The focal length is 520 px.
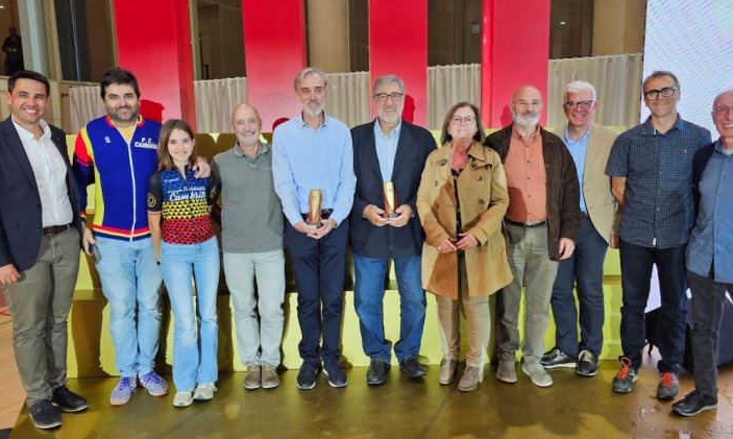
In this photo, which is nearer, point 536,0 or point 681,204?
point 681,204

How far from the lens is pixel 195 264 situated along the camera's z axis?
3.01 metres

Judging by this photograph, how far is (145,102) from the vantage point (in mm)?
4043

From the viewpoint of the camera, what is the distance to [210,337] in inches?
123

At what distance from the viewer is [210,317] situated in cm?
310

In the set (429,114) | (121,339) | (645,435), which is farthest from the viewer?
(429,114)

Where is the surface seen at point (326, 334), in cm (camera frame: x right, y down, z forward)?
(-24, 71, 324)

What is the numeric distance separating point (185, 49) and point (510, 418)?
134 inches

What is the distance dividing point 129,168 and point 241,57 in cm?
1196

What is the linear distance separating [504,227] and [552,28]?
10696 mm

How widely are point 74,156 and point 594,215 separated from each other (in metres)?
3.03

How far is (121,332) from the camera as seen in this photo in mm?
3105

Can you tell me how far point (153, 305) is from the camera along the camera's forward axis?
10.3 ft

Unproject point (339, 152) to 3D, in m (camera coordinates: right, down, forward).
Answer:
(-0.15, -0.39, 3.03)

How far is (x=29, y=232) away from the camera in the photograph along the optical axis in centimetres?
273

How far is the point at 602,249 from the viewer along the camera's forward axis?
3133mm

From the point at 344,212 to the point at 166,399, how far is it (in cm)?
157

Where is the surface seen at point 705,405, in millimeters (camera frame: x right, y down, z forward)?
(1836, 1004, 2785)

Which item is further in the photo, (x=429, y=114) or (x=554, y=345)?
(x=429, y=114)

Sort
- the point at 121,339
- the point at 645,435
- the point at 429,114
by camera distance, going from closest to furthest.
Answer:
the point at 645,435 < the point at 121,339 < the point at 429,114

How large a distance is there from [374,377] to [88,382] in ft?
6.40

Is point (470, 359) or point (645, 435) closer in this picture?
point (645, 435)

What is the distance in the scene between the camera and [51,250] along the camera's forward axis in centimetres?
284
